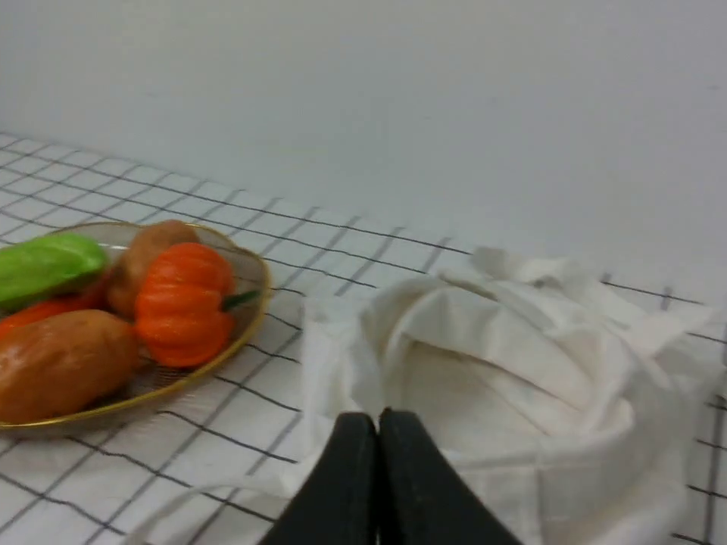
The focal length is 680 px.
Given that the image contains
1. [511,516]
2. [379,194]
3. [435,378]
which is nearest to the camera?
[511,516]

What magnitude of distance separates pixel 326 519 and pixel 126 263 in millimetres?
397

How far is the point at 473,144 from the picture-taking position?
60.0 centimetres

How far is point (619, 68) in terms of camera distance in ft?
1.701

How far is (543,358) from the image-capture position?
42.9 centimetres

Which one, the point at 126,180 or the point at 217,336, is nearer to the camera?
the point at 217,336

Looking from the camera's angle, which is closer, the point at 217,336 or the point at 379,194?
the point at 217,336

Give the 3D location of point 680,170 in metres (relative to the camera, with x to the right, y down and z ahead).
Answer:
(0.242, -0.078, 0.538)

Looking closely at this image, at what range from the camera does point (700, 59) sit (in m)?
0.494

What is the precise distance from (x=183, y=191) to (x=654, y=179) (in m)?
0.446

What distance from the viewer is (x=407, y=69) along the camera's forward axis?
23.25 inches

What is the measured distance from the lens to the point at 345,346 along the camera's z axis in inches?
15.41

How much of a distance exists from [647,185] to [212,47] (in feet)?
1.365

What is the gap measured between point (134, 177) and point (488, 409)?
1.574 feet

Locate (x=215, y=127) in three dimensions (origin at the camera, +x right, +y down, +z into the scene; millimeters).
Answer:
(-155, -152, 714)

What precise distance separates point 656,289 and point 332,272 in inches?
10.92

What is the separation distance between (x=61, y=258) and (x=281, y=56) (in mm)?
303

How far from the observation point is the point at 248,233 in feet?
2.118

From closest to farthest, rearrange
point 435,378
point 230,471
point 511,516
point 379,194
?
point 511,516 → point 230,471 → point 435,378 → point 379,194

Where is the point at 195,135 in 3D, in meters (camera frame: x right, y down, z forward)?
(-0.180, -0.147, 0.732)

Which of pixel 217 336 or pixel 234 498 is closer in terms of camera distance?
pixel 234 498

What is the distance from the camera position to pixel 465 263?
62.5cm

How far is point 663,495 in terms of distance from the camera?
0.364m
